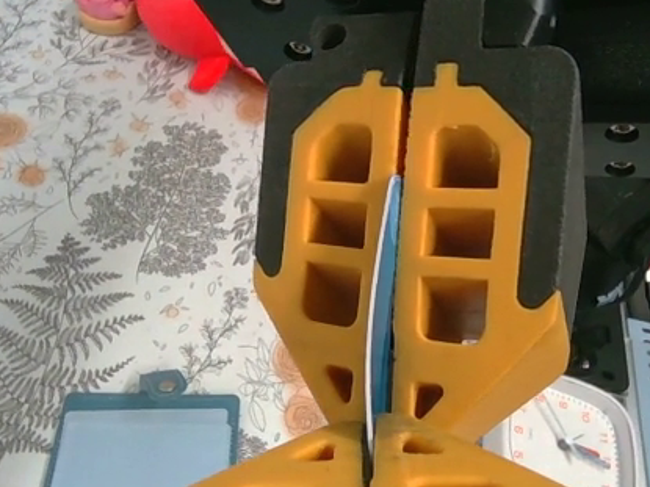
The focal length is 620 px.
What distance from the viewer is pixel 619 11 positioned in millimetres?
113

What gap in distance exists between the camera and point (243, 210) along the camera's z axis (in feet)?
1.60

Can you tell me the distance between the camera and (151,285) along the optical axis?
17.21 inches

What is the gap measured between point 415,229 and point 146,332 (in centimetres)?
34.9

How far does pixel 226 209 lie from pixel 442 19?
39.7cm

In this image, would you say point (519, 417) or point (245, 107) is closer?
point (519, 417)

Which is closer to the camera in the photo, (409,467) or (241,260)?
(409,467)

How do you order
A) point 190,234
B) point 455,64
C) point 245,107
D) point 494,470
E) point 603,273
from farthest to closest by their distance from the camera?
point 245,107
point 190,234
point 603,273
point 455,64
point 494,470

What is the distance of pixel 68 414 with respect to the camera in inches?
14.66

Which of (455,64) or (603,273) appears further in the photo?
(603,273)

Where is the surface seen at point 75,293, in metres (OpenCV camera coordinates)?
(-0.168, 0.034, 0.426)

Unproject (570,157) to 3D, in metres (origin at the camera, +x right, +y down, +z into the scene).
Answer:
(0.037, -0.013, 0.091)

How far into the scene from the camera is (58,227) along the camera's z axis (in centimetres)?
45.4

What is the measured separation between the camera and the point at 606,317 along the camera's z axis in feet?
1.54

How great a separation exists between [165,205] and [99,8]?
0.746 feet

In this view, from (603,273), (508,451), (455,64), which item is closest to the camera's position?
(455,64)

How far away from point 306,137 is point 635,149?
0.08m

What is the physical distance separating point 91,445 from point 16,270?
14.2cm

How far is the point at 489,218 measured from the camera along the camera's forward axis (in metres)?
0.10

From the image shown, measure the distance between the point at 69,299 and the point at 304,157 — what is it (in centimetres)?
36.0

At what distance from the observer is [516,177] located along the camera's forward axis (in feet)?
0.30

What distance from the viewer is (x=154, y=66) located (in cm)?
57.0

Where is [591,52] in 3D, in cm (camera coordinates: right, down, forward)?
(5.3, -3.8, 11.7)
